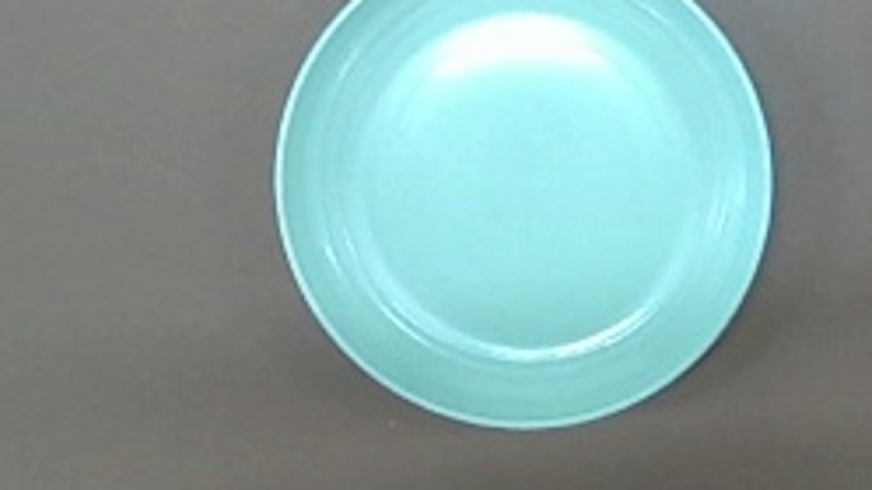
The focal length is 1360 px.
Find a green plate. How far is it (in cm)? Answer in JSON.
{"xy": [523, 176], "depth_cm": 55.2}
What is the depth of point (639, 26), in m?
0.539
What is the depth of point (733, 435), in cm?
57.0
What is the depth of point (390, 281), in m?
0.556
